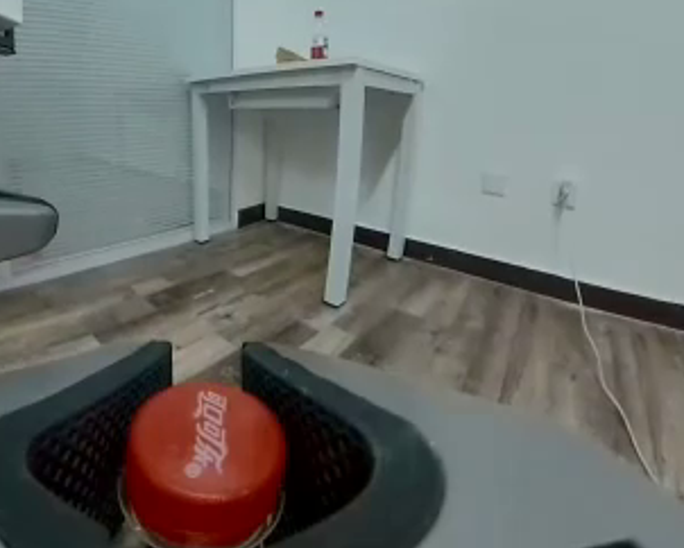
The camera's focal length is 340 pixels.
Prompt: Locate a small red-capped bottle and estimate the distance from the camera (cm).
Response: 322,35, 106.0cm

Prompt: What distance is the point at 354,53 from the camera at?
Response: 134.4cm.

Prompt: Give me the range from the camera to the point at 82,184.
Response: 96.1cm.

